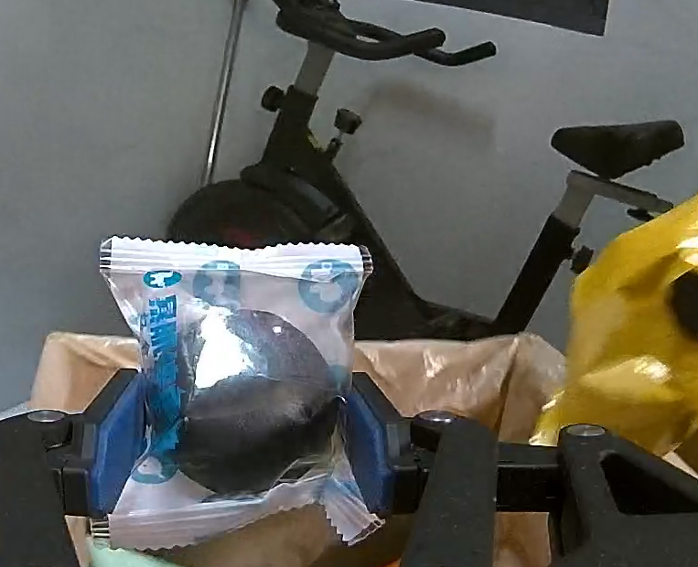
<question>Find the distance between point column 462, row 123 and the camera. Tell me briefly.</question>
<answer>Close to 56.8 in.</answer>
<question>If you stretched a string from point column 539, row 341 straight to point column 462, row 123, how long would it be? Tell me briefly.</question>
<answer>That's roughly 43.4 in.</answer>
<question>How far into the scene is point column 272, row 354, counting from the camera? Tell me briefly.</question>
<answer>5.5 in, roughly.</answer>
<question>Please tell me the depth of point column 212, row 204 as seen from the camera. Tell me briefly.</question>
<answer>Maybe 56.9 in.</answer>
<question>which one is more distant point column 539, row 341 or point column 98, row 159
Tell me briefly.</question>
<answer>Point column 98, row 159 is further.</answer>
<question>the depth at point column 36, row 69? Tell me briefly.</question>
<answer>44.6 in.</answer>
